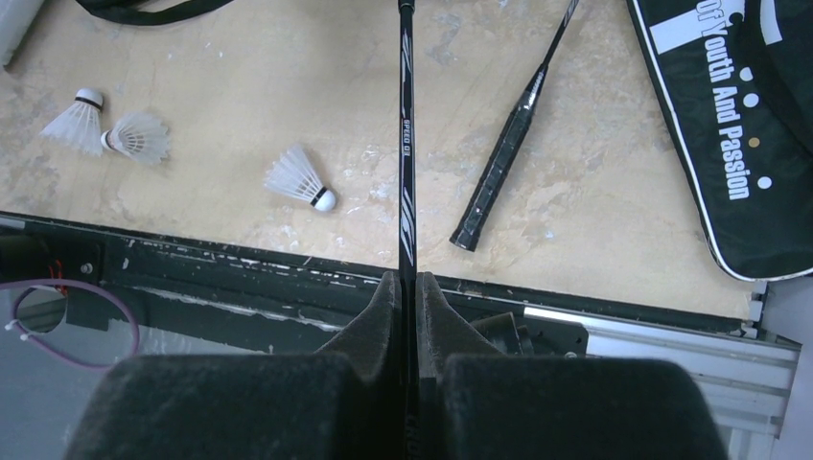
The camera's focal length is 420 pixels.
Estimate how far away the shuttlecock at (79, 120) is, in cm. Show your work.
Actual size ~ 7.6 cm
Edges: (70, 146), (91, 89)
Size in pixels = sqrt((91 - 70)**2 + (146 - 89)**2) = 61 px
Distance = focal length * actual size / size in pixels = 420 * 7.6 / 61 = 52.3 cm
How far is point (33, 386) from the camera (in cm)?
57.3
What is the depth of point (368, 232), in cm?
48.5
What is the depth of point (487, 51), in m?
0.450
